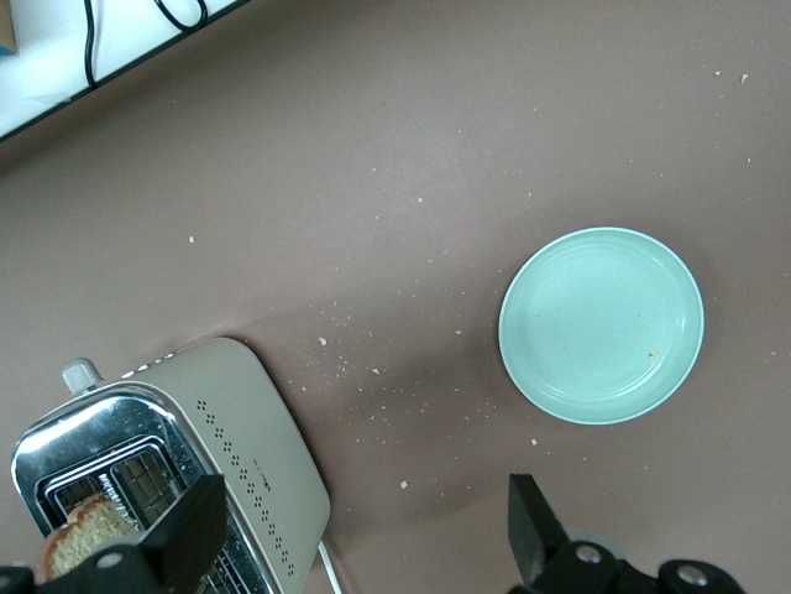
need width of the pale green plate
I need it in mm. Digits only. 199
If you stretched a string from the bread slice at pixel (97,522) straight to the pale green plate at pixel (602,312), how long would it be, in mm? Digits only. 478
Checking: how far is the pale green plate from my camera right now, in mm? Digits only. 484
